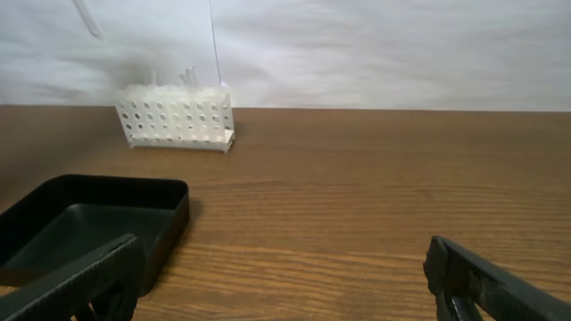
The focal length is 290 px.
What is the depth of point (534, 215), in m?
0.35
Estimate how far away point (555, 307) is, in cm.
6.1
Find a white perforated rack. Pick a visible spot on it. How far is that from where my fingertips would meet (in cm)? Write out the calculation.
Where the fingertips would meet: at (285, 253), depth ≈ 9.9 cm
White perforated rack: at (181, 119), depth ≈ 46.2 cm
Ahead = object depth - fingertip depth = 46.2 - 9.9 = 36.3 cm
Right of the fingertips ≈ -16.3 cm
Down from the fingertips ≈ -9.9 cm
Total distance = √(ahead² + right² + down²) = √(36.3² + (-16.3)² + (-9.9)²) = 41.0 cm
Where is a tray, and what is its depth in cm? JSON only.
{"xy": [82, 209], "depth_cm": 36.8}
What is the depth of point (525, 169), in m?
0.42
